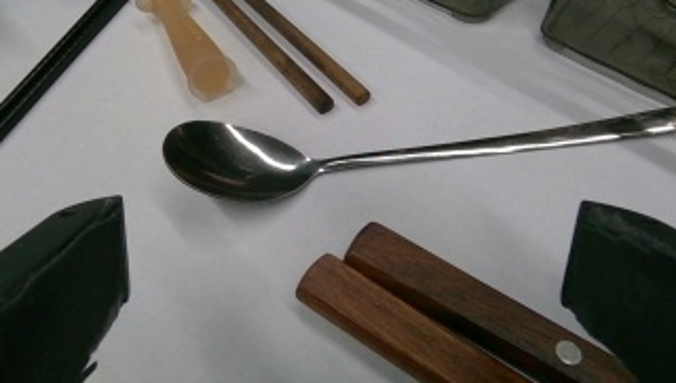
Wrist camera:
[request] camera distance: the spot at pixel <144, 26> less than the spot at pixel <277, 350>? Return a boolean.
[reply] False
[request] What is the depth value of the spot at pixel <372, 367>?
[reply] About 12.4 cm.
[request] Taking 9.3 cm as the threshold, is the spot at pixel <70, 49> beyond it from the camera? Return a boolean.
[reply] True
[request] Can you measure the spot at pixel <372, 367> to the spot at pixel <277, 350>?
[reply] 2.6 cm or so.
